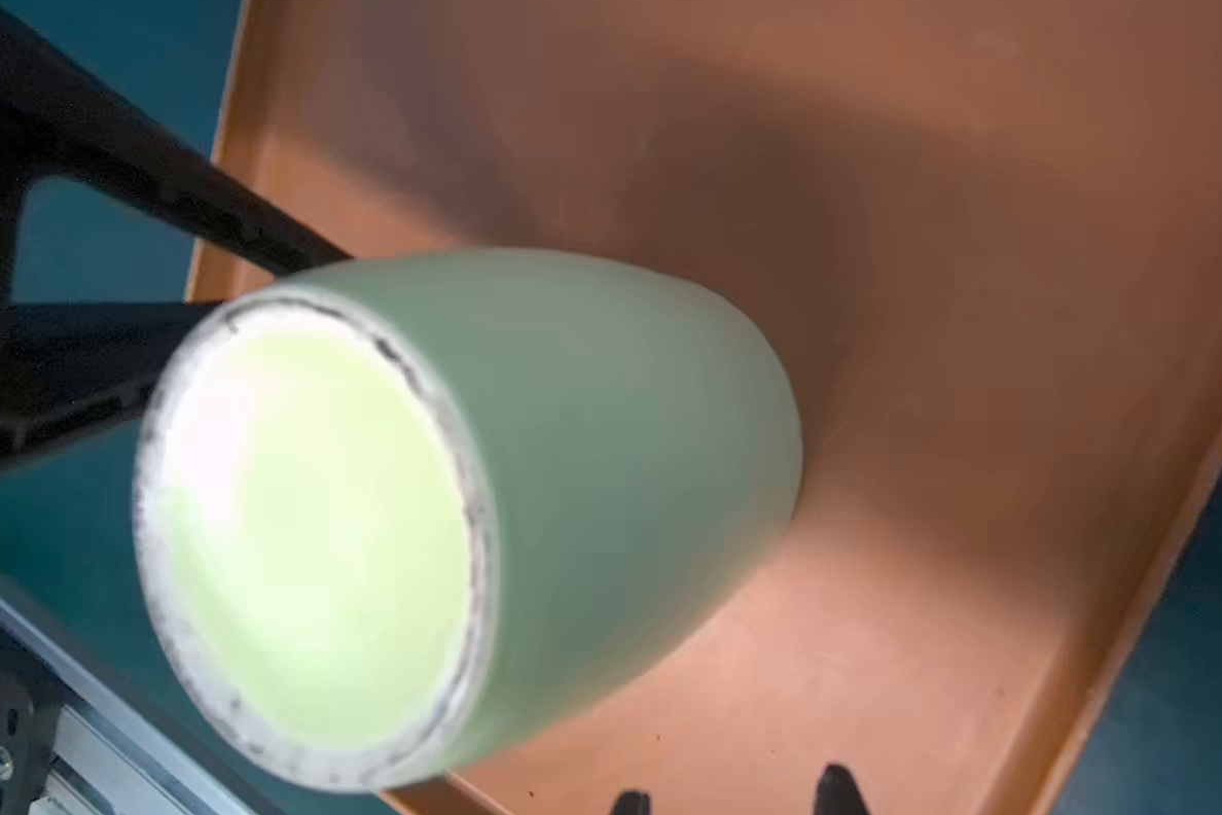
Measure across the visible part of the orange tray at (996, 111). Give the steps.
True size ~ 28.0 cm
Opposite edges: (244, 23), (1202, 501)
Size in pixels = sqrt((1202 - 244)**2 + (501 - 23)**2) = 1071 px
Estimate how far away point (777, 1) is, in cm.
16.5
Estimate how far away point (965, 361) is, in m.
0.157
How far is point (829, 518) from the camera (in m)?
0.169
